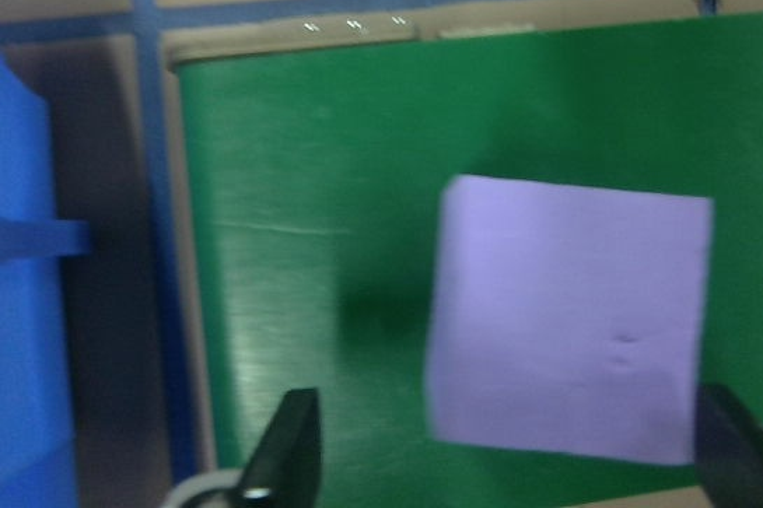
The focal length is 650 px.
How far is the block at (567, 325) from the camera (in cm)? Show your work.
True span ≈ 7.5 cm
Endpoints: (555, 453), (581, 187)
Span in the image = √((581 − 555)² + (453 − 187)²) = 267 px
Depth = focal length × true span ÷ span in the image = 650 × 7.5 ÷ 267 = 18.3 cm
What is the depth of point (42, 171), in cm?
24.8
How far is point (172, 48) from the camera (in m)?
0.270
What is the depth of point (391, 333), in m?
0.200
